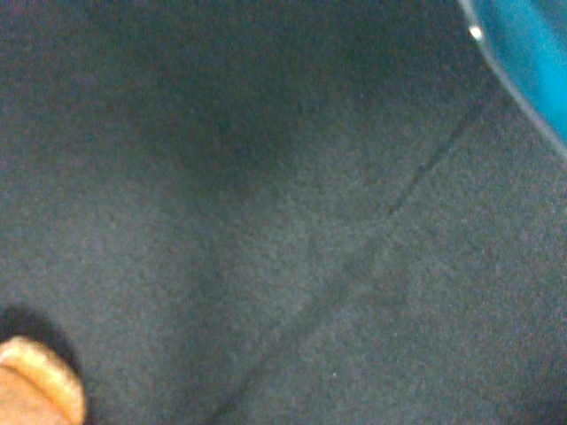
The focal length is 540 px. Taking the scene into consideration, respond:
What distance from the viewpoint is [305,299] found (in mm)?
141

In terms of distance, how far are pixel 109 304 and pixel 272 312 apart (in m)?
0.043

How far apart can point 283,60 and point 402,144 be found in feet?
0.125

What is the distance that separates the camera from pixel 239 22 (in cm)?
14.2

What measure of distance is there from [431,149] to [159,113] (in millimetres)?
72

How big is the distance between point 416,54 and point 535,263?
6.2cm

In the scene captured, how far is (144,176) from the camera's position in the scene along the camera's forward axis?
0.467 ft

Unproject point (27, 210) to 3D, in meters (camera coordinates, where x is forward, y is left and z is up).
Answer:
(0.143, 0.068, 0.001)

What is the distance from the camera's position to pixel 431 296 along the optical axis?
140 millimetres

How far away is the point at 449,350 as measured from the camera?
0.140 metres

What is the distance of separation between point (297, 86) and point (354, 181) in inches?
1.14

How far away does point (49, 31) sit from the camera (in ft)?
0.470

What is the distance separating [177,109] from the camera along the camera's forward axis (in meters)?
0.142

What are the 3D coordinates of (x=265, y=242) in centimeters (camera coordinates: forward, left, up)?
(14.1, 0.5, -0.8)

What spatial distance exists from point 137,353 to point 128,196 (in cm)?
4.1

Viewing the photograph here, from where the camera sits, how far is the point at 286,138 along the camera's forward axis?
0.141 m

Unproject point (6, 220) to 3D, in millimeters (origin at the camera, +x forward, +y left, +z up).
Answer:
(143, 73, -2)

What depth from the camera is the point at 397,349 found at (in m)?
0.140
